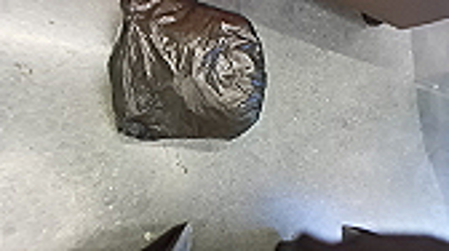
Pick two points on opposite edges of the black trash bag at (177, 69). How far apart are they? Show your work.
True size ~ 28.9 cm
Opposite edges: (110, 69), (263, 69)
Size in the image = 263 - 110 = 153 px
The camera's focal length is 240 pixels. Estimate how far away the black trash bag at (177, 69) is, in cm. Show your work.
Depth = focal length * true size / size in the image = 240 * 28.9 / 153 = 45.3 cm
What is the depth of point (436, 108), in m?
1.435
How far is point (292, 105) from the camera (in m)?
0.837
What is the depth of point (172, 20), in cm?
44.0
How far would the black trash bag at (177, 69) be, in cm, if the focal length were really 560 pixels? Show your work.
Depth = focal length * true size / size in the image = 560 * 28.9 / 153 = 105.8 cm
